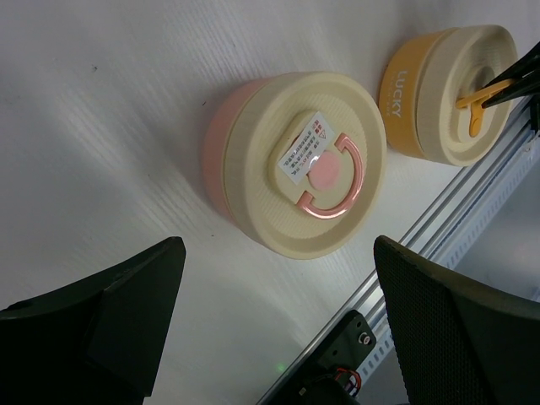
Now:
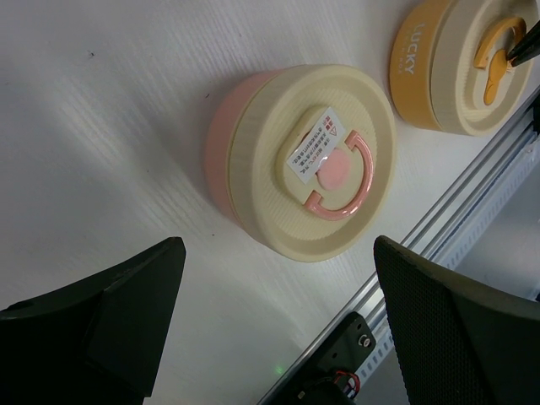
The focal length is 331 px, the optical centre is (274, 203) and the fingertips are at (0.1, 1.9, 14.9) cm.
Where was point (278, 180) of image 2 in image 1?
[270, 181]
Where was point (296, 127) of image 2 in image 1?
[286, 131]
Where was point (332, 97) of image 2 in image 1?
[320, 102]
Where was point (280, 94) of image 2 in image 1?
[270, 100]
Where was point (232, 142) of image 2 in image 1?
[226, 146]
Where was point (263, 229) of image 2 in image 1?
[258, 229]
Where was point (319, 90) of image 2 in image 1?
[308, 96]
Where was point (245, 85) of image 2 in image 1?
[239, 92]
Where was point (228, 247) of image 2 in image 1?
[227, 247]
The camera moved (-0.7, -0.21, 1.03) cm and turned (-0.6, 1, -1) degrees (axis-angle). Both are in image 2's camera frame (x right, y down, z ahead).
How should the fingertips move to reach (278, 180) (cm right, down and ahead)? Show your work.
Same point in image 1: (270, 181)
Lens distortion: small
Corrected for the turn = (270, 181) rotated by (0.6, -1, 1) degrees = (265, 177)
Disparity in x = 265 − 278 = -13 px
Pixels from centre = 265 − 274 = -9 px
Depth = (focal length × move right − pixels from centre × move ahead) / disparity = (331 × (-0.7) − (-9) × 1.03) / (-13) = (-231.7 − (-9.27)) / (-13) = -222.43 / (-13) = 17.1 cm
Right of the camera = (x − centre x) × depth / focal length = (278 − 274) × 17.1 / 331 = 0.2 cm
Down from the camera = (y − centre y) × depth / focal length = (180 − 203) × 17.1 / 331 = -1.2 cm
Offset = (right, down, depth) − fingertips = (0.2, -1.2, 17.1) − (0.1, 1.9, 14.9) = (0.1, -3.1, 2.2) cm
Is that point where the fingertips would close? no
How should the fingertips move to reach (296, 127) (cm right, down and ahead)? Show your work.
Same point in image 1: (286, 131)
Lens distortion: small
Corrected for the turn = (286, 131) rotated by (0.6, -1, 1) degrees = (282, 128)
Disparity in x = 282 − 296 = -14 px
Pixels from centre = 282 − 274 = 8 px
Depth = (focal length × move right − pixels from centre × move ahead) / disparity = (331 × (-0.7) − 8 × 1.03) / (-14) = (-231.7 − 8.24) / (-14) = -239.94 / (-14) = 17.1 cm
Right of the camera = (x − centre x) × depth / focal length = (296 − 274) × 17.1 / 331 = 1.1 cm
Down from the camera = (y − centre y) × depth / focal length = (127 − 203) × 17.1 / 331 = -3.9 cm
Offset = (right, down, depth) − fingertips = (1.1, -3.9, 17.1) − (0.1, 1.9, 14.9) = (1.0, -5.8, 2.2) cm
Is that point where the fingertips would close? no
